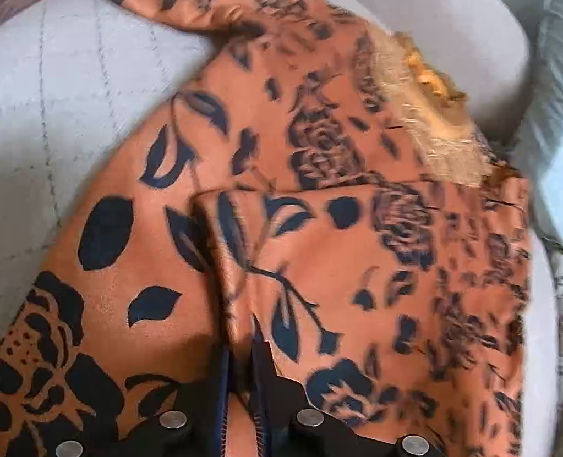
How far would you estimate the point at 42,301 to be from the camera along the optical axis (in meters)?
0.088

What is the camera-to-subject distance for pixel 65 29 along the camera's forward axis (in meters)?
0.171

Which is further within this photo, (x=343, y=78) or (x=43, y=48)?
(x=343, y=78)

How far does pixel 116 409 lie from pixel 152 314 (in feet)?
0.113

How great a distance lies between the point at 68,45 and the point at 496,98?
700mm

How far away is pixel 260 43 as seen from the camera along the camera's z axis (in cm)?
18.5

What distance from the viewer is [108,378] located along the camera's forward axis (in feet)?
0.300

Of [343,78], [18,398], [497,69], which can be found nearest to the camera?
[18,398]

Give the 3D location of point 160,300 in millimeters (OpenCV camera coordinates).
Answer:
(-40, 24, 108)

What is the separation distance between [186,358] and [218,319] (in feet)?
0.059

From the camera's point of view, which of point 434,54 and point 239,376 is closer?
point 239,376

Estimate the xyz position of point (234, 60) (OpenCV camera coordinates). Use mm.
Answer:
(-22, -90, 166)

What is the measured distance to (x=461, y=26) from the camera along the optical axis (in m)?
0.508

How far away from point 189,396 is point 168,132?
0.324 ft

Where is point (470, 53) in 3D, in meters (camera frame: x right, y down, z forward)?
(0.383, -0.349, 0.536)

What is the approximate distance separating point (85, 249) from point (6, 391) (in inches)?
2.20

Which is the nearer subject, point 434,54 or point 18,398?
point 18,398

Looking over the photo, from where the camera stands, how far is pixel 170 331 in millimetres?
106

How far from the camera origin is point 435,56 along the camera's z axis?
0.564 metres

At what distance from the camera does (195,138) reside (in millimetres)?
135

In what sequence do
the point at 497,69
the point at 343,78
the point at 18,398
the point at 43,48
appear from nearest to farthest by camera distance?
the point at 18,398 < the point at 43,48 < the point at 343,78 < the point at 497,69

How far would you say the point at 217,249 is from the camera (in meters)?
0.116

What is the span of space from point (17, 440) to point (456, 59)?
76.7cm
